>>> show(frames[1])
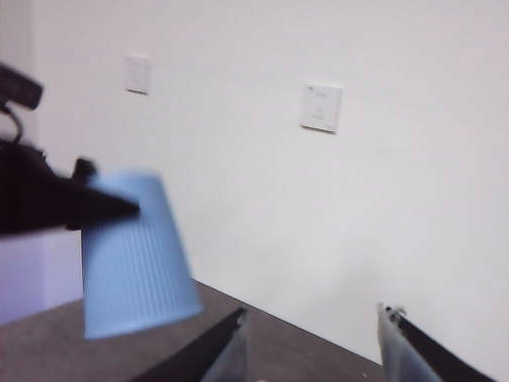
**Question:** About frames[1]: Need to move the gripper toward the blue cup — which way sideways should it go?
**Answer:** left

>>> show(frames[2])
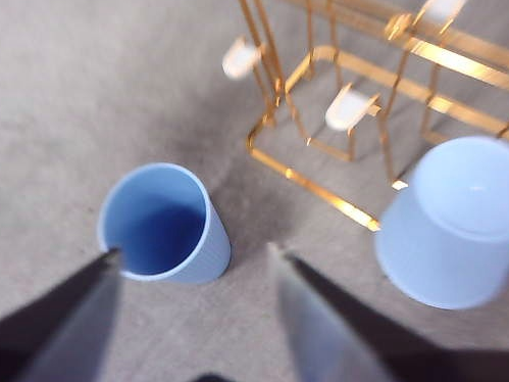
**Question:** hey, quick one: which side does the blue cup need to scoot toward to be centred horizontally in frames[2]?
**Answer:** left

